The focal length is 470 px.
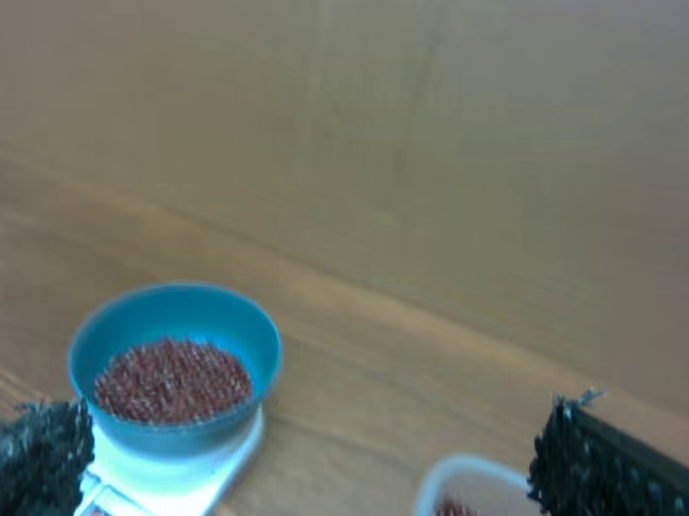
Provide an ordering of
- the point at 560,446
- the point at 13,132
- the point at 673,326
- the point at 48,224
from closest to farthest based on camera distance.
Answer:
the point at 560,446 < the point at 673,326 < the point at 48,224 < the point at 13,132

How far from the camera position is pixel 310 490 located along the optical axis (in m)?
0.401

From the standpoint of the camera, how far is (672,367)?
573 millimetres

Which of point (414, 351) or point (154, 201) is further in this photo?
point (154, 201)

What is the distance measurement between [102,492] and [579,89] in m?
0.579

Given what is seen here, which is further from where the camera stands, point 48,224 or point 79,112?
point 79,112

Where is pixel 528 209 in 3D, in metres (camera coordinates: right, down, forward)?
(0.218, -0.057, 0.563)

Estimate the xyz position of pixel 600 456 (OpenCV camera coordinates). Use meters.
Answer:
(0.043, 0.033, 0.079)

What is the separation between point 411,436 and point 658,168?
379 mm

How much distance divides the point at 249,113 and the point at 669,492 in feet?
2.142

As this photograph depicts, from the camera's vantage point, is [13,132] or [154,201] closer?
[154,201]

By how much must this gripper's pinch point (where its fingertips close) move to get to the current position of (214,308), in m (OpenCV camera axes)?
(-0.123, 0.016, 0.357)

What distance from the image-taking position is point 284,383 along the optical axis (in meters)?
0.502

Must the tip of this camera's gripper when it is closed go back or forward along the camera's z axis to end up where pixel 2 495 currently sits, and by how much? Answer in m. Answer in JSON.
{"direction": "back", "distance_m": 0.028}

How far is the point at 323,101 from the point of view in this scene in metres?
0.602

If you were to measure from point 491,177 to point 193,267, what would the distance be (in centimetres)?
41.6

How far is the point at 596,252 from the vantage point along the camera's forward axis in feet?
1.817

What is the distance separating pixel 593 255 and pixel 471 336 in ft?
0.594

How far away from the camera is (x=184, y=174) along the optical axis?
2.399ft

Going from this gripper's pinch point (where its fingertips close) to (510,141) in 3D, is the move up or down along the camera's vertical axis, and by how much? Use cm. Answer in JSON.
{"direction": "up", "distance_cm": 16.8}

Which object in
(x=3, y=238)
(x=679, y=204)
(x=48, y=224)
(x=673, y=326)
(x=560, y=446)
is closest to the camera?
(x=560, y=446)

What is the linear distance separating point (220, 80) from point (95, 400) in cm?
46.0

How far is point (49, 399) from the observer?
42.4 centimetres

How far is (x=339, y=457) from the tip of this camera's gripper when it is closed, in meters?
0.372

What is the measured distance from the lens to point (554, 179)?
0.540 metres

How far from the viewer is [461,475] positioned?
36.7 centimetres

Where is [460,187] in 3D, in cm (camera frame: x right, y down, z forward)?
(14.2, -8.8, 58.2)
